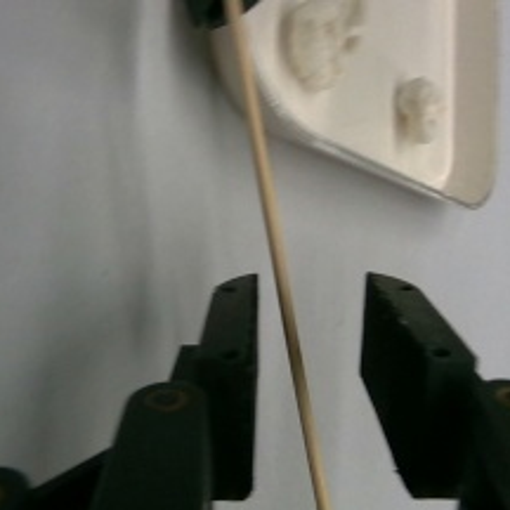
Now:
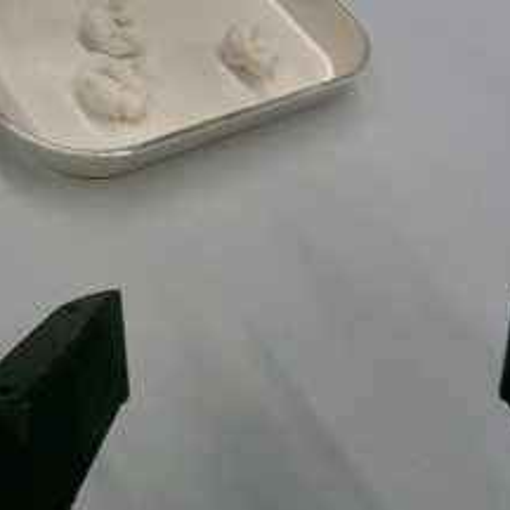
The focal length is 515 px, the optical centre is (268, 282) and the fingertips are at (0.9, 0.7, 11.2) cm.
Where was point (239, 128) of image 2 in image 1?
[366, 171]
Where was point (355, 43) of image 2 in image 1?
[483, 178]
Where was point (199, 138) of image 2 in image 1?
[339, 158]
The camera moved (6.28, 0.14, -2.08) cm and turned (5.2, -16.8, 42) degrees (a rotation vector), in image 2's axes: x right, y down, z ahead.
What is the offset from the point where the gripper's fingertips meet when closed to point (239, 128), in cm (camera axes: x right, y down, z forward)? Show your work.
Same point in image 1: (366, 171)
Lens distortion: small
Without the rotation = (366, 171) rotated by (-5.2, 16.8, -42) degrees = (425, 115)
Disparity in x = 425 - 239 = 186 px
Pixels from centre = 425 - 268 = 157 px
Depth = (focal length * move right - pixels from centre * move ahead) / disparity = (515 * 6.28 - 157 * (-2.08)) / 186 = (3234.2 - (-326.56)) / 186 = 3560.76 / 186 = 19.1 cm
Right of the camera = (x - centre x) * depth / focal length = (239 - 268) * 19.1 / 515 = -1.1 cm
Down from the camera = (y - centre y) * depth / focal length = (128 - 282) * 19.1 / 515 = -5.7 cm
Offset = (right, down, depth) - fingertips = (-1.1, -5.7, 19.1) - (0.9, 0.7, 11.2) = (-2.0, -6.4, 7.9) cm
Between the fingers? no
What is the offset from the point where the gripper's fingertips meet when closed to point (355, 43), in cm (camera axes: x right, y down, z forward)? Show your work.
Same point in image 1: (483, 178)
Lens distortion: small
Without the rotation = (483, 178) rotated by (-5.2, 16.8, -42) degrees = (532, 23)
Disparity in x = 532 - 355 = 177 px
Pixels from centre = 532 - 268 = 264 px
Depth = (focal length * move right - pixels from centre * move ahead) / disparity = (515 * 6.28 - 264 * (-2.08)) / 177 = (3234.2 - (-549.12)) / 177 = 3783.32 / 177 = 21.4 cm
Right of the camera = (x - centre x) * depth / focal length = (355 - 268) * 21.4 / 515 = 3.6 cm
Down from the camera = (y - centre y) * depth / focal length = (43 - 282) * 21.4 / 515 = -9.9 cm
Offset = (right, down, depth) - fingertips = (3.6, -9.9, 21.4) - (0.9, 0.7, 11.2) = (2.7, -10.6, 10.2) cm
Between the fingers? no
